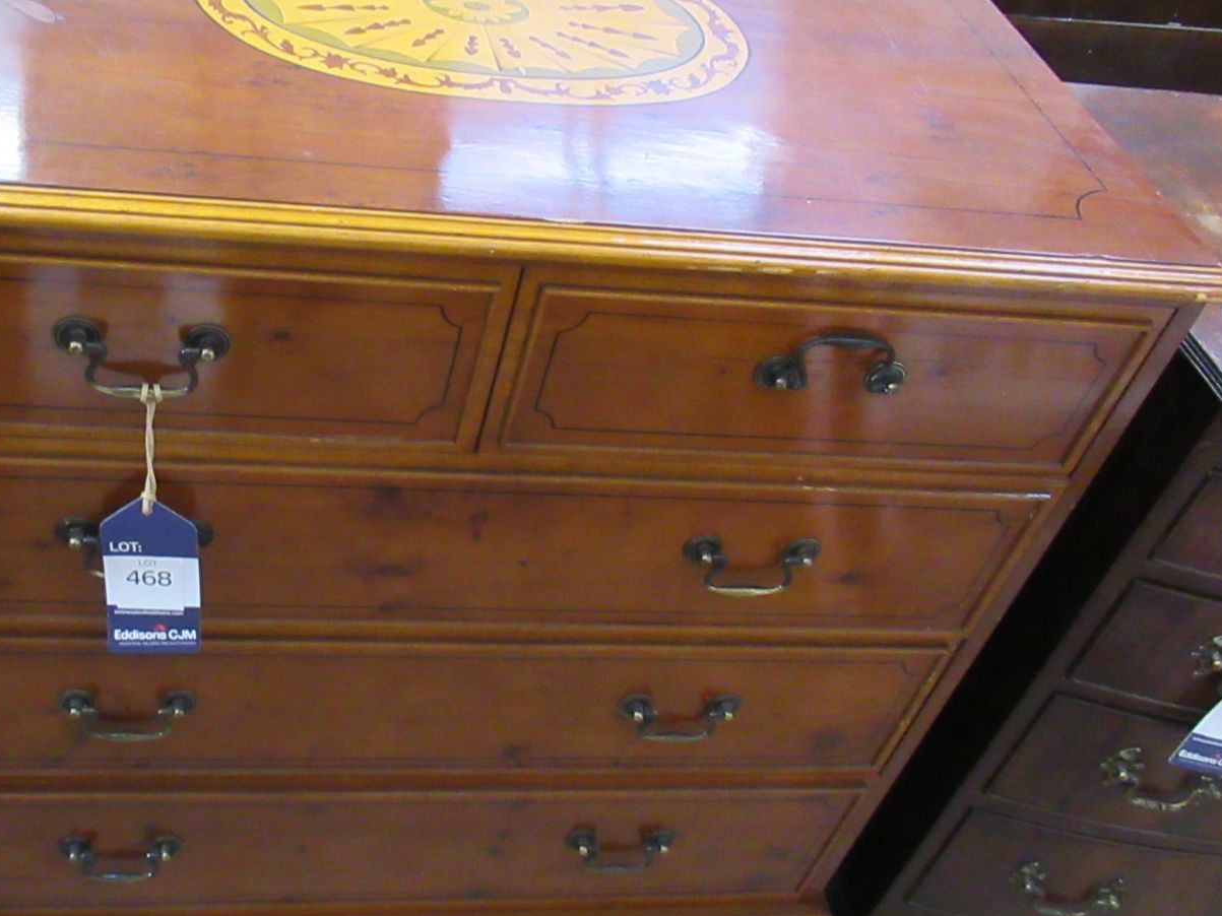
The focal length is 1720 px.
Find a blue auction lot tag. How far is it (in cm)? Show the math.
Position in the image: (152, 579)
Edge pixels: (138, 499), (162, 649)
Apparent size = √((162 − 138)² + (649 − 499)²) = 152 px
True size ≈ 10.0 cm
Distance = focal length × true size ÷ apparent size = 1720 × 10.0 ÷ 152 = 113.2 cm
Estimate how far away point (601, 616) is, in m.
1.236
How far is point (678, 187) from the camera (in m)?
1.057
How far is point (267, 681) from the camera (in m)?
1.246
